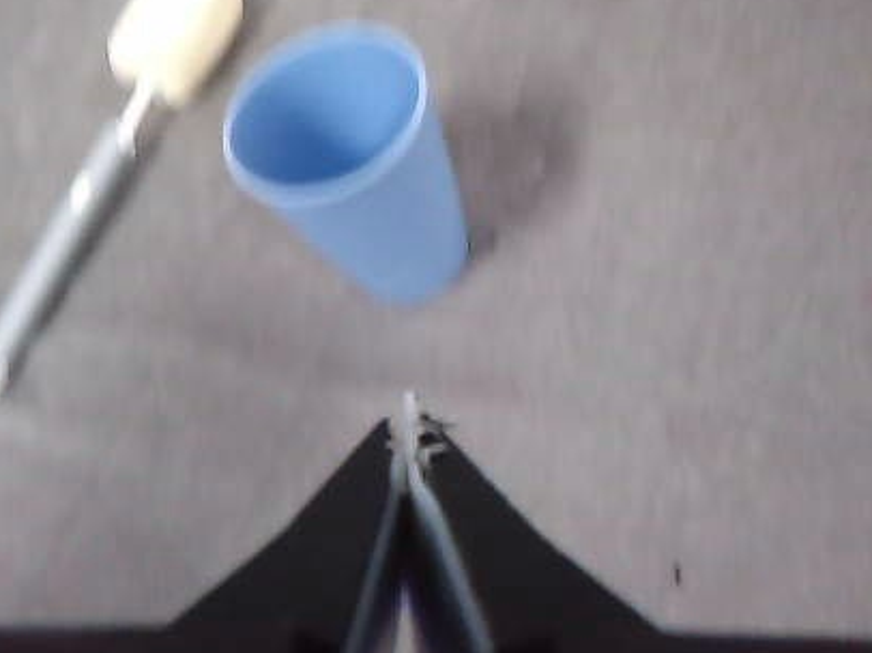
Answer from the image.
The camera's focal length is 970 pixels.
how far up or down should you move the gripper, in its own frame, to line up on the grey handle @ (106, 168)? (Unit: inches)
Shift 2.9 in down.
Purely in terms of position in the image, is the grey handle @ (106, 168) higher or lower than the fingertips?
In the image, the grey handle @ (106, 168) appears higher than the fingertips.
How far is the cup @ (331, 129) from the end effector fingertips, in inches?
Around 11.8 in to the cup @ (331, 129).
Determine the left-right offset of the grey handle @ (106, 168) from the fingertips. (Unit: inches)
For the grey handle @ (106, 168): 6.4 in left.
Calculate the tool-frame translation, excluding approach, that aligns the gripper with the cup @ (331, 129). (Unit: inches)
It's 1.3 in left and 1.1 in down.
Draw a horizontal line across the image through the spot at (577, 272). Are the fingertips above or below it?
In the image, the fingertips are below the spot at (577, 272).
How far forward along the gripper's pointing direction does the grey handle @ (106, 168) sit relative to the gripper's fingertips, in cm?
The grey handle @ (106, 168) is 39.2 cm ahead.
